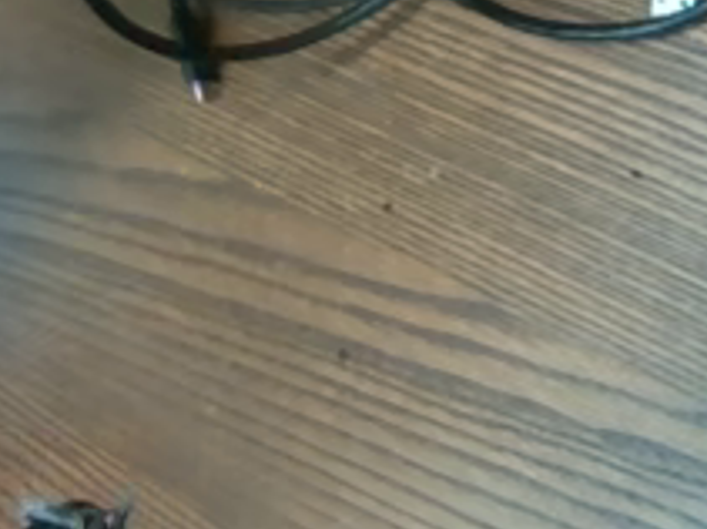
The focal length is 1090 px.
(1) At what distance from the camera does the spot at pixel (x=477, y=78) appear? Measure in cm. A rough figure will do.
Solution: 32 cm
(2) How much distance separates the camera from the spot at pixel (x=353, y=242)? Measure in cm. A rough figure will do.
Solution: 35 cm
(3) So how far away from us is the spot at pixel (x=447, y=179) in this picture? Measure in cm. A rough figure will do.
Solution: 33 cm
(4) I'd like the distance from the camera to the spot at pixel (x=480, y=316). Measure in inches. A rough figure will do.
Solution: 13 in
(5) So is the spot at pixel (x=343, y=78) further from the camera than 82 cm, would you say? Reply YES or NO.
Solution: NO
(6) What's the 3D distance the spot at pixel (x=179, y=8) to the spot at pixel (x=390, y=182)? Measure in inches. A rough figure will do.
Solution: 4 in
